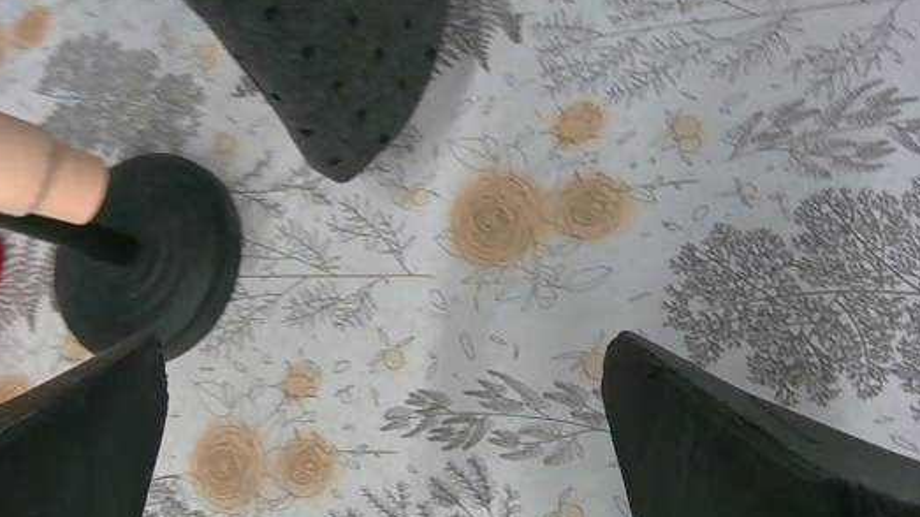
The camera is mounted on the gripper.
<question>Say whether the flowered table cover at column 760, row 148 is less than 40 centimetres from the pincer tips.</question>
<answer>Yep.</answer>
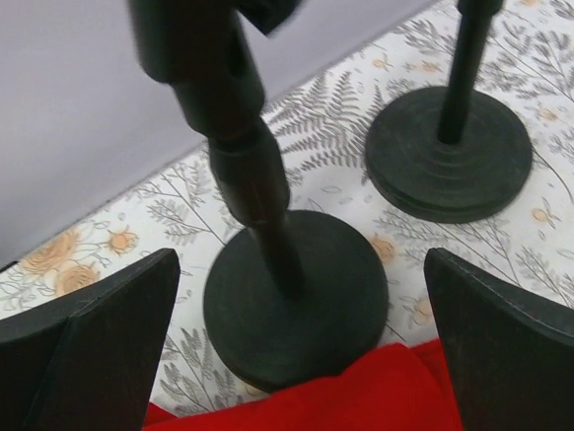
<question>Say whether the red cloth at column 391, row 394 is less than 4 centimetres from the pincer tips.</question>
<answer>Nope.</answer>
